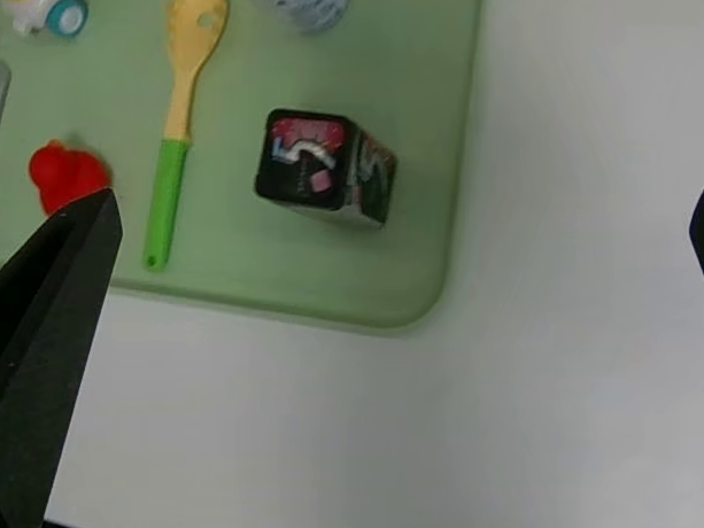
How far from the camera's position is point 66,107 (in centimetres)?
46.3

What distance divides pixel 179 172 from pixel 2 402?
13.98 inches

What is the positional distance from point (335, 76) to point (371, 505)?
0.23 meters

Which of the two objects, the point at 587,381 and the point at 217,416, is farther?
the point at 217,416

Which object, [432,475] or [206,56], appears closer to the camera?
[432,475]

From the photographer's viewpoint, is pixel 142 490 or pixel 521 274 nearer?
pixel 521 274

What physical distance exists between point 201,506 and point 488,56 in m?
0.29

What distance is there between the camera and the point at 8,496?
84 millimetres

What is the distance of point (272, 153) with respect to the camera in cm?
32.7

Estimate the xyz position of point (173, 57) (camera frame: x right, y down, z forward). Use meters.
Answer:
(-0.103, -0.120, 0.429)

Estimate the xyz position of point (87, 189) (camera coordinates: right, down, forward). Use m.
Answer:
(-0.152, -0.043, 0.426)

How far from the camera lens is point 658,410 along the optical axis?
348mm

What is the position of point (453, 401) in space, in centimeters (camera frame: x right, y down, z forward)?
(5.0, 6.8, 37.5)

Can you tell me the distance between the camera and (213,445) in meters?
0.41

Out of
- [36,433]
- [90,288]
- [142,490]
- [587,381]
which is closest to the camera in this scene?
[36,433]

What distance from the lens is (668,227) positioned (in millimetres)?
356

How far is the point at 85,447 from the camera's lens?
0.43 metres

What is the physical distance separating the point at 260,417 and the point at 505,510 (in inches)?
5.34

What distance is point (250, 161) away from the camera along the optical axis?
1.382ft

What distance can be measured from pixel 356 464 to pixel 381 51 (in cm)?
22.0

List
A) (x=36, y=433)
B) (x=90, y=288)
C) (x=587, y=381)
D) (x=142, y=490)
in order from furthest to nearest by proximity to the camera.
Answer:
(x=142, y=490), (x=587, y=381), (x=90, y=288), (x=36, y=433)

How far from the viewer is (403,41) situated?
403 mm

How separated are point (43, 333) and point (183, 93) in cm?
35.3
